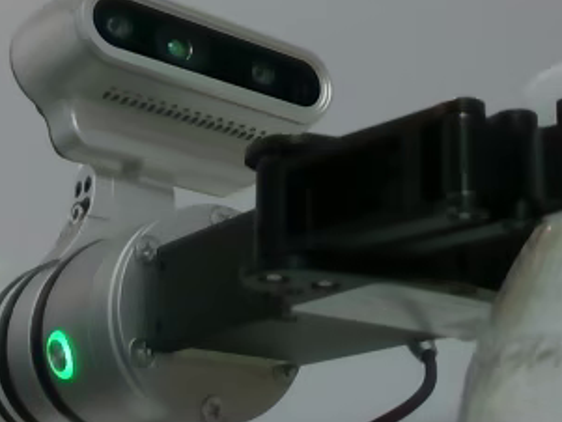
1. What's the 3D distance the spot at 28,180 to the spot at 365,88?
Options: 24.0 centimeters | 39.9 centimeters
24.0 centimeters
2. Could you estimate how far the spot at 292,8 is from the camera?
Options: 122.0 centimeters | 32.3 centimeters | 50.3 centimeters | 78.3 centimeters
78.3 centimeters
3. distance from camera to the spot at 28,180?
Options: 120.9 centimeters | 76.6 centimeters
76.6 centimeters
